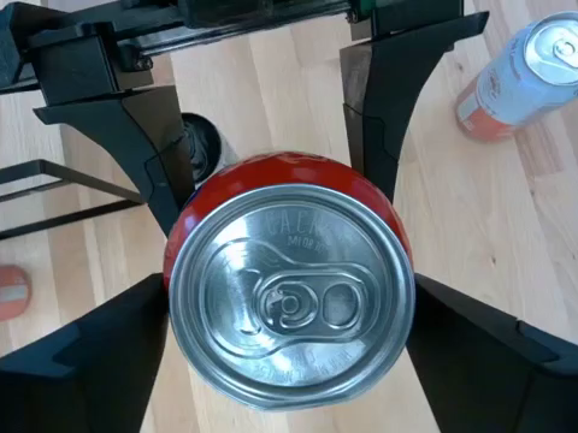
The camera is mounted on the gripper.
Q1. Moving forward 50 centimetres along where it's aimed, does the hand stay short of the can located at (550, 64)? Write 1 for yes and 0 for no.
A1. 0

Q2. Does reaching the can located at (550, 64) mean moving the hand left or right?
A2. right

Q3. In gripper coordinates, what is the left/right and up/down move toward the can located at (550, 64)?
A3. right: 21.1 centimetres and up: 6.7 centimetres

